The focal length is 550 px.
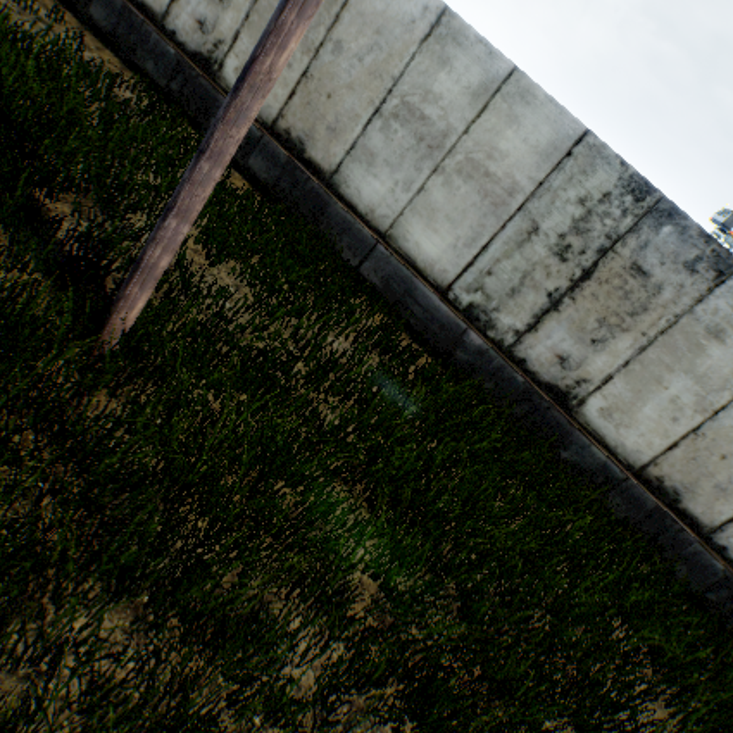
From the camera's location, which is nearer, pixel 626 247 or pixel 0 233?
pixel 0 233

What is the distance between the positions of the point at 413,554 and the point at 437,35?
624 cm

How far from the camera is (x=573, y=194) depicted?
22.0ft

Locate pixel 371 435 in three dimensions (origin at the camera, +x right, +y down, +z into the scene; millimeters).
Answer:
(76, 677, 5808)

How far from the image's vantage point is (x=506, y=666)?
15.8 ft

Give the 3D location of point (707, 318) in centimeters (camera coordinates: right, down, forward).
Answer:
(429, -62, 655)

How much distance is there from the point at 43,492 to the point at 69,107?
4.81 meters

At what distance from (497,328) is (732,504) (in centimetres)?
387

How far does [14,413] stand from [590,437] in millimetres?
6686

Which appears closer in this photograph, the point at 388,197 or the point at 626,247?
the point at 626,247

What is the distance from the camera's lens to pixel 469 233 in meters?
7.45

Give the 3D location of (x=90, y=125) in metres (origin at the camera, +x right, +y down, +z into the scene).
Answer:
(-3.18, -2.83, 6.43)

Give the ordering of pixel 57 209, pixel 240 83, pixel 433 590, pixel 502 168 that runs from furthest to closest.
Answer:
pixel 502 168, pixel 57 209, pixel 433 590, pixel 240 83

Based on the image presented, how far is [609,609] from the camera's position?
5.92 m

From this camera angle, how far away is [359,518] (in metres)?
5.32

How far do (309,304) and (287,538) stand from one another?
299 centimetres

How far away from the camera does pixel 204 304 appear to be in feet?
18.3

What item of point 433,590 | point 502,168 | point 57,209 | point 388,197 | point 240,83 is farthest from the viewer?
point 388,197

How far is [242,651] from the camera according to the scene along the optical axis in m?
3.86

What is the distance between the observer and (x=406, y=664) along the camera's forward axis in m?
4.23

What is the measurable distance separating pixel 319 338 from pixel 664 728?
5.30 metres

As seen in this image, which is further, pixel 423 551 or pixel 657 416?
pixel 657 416

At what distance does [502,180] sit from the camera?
703 cm
